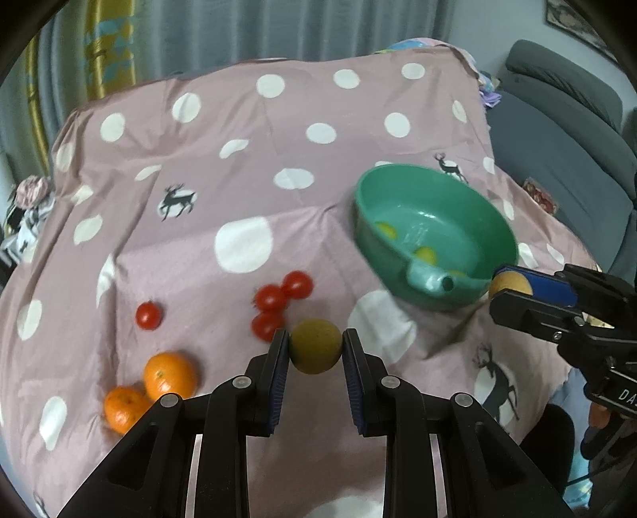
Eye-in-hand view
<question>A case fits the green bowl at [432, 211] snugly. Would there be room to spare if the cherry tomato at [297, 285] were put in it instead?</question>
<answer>Yes</answer>
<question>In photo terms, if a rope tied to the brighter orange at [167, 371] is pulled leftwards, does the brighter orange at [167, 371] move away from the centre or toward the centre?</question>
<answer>Away from the centre</answer>
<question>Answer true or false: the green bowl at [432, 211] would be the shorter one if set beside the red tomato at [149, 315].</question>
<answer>False</answer>
